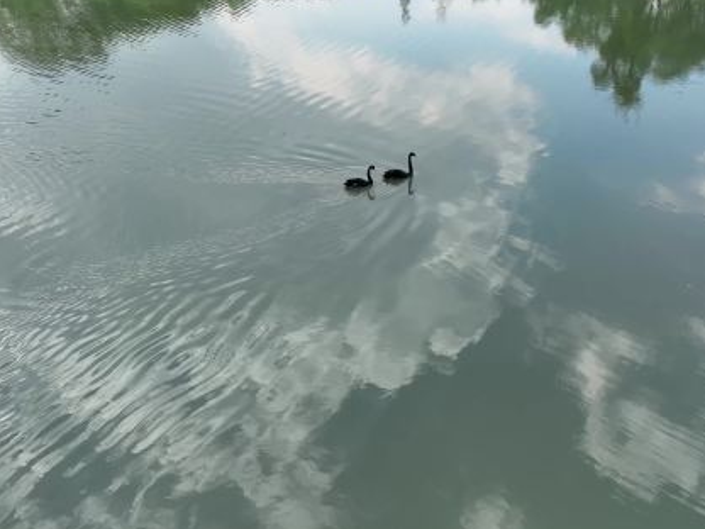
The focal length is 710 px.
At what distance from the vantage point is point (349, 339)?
8.10 meters

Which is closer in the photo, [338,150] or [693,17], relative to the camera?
[338,150]

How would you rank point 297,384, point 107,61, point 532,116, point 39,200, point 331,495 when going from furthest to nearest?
point 107,61 → point 532,116 → point 39,200 → point 297,384 → point 331,495

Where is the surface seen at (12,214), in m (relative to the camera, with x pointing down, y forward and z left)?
(-0.73, 10.45, 4.95)

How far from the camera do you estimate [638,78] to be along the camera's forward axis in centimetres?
1575

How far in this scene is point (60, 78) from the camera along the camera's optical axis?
15659 millimetres

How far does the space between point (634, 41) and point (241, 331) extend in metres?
15.5

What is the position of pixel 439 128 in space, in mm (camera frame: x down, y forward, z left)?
(-2589, 13295, -1662)

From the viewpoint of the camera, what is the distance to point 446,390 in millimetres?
7362

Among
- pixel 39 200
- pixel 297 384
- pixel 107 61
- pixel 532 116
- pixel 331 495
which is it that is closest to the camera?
pixel 331 495

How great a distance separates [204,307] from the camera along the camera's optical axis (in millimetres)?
8388

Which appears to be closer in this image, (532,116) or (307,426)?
(307,426)

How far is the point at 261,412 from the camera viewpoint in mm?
7017

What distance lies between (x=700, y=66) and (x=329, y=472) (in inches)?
588

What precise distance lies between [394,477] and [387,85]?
35.2 feet

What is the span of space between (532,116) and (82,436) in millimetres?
10523

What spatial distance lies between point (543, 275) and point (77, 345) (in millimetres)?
5705

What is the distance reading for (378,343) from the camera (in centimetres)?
805

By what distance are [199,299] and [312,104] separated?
6689 mm

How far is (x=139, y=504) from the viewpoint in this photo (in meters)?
6.10

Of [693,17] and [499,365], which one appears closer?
[499,365]

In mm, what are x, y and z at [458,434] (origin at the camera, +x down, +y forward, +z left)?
(1652, 6837, -1032)

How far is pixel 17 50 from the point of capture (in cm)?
1788
